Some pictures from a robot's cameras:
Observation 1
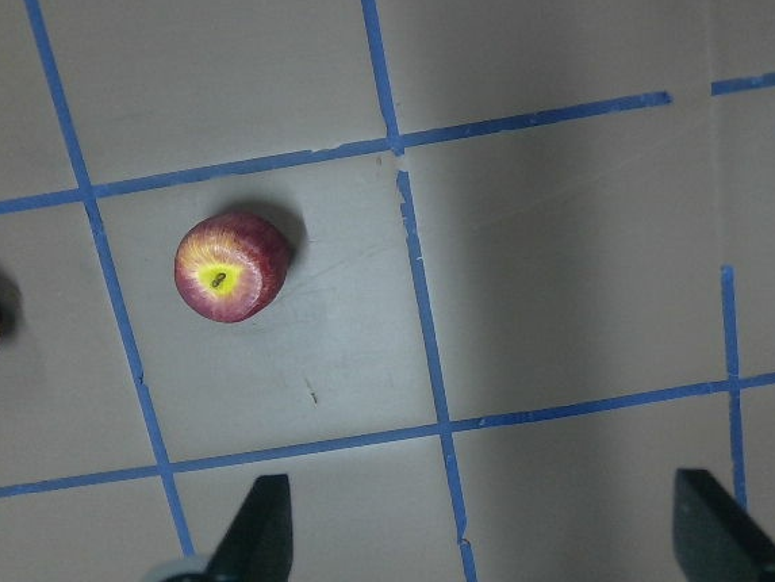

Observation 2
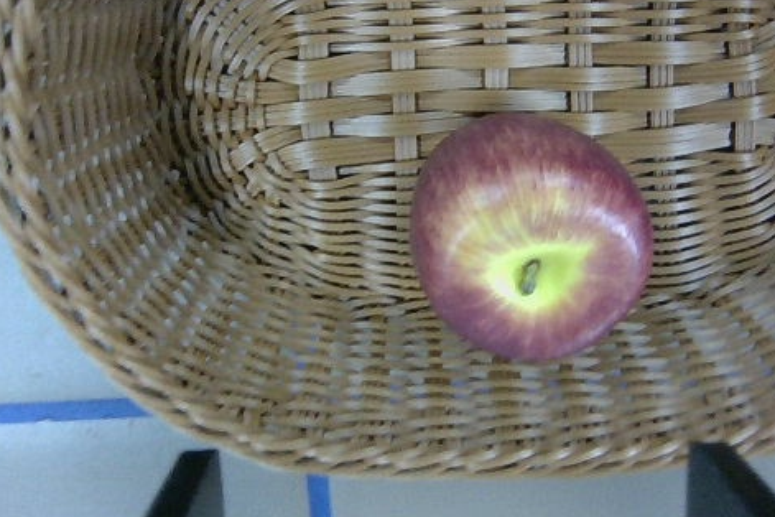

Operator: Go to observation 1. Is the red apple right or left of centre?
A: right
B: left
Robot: B
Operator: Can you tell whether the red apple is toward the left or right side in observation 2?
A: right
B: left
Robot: A
